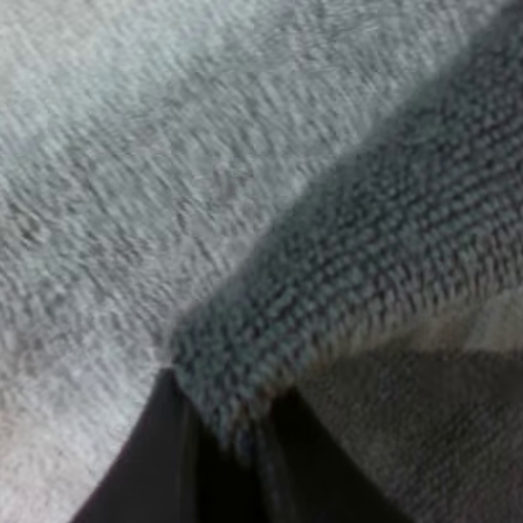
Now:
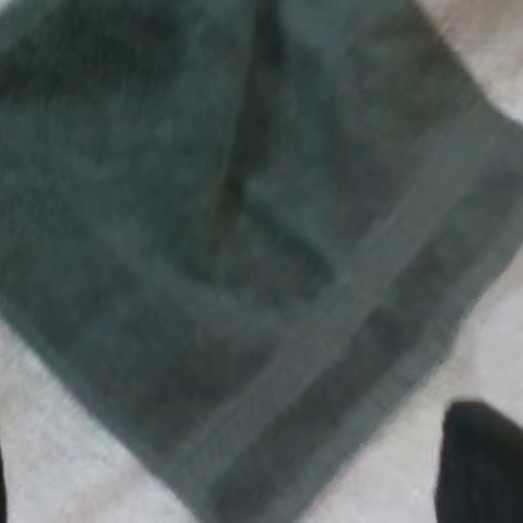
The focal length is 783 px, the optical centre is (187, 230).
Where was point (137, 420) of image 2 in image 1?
out of view
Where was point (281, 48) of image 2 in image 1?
out of view
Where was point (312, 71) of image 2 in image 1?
out of view
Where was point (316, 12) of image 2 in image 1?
out of view
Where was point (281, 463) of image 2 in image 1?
out of view
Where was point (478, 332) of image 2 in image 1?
out of view
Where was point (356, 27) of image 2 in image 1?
out of view
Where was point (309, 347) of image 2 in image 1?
out of view
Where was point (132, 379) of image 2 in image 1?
out of view
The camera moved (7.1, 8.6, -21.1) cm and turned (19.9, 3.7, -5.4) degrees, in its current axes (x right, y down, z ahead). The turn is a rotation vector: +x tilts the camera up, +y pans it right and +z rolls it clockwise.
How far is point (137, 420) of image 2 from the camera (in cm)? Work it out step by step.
In image 1: out of view, so can't triangulate
Depth: about 37.9 cm
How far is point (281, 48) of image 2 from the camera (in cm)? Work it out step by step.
In image 1: out of view, so can't triangulate
Depth: about 41.5 cm
